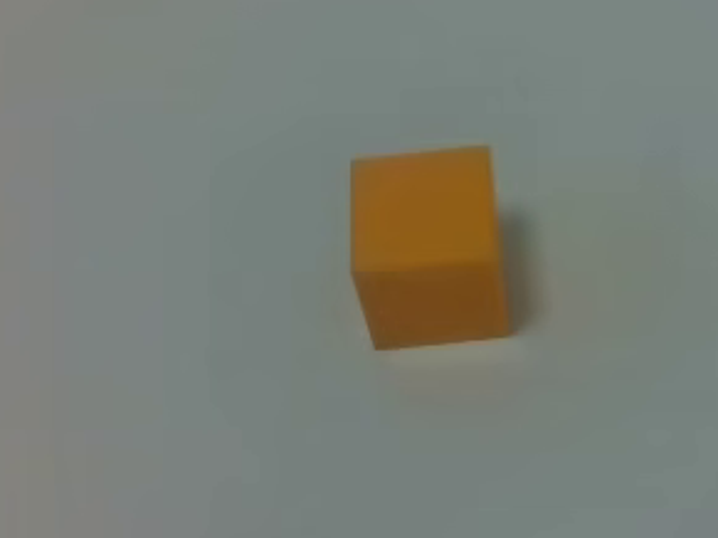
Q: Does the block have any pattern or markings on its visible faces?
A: No, they are plain
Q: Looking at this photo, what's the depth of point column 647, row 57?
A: 0.475 m
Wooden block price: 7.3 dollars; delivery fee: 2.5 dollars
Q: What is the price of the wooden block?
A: 7.3 dollars
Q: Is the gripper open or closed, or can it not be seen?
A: It can't be seen
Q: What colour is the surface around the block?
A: Grey
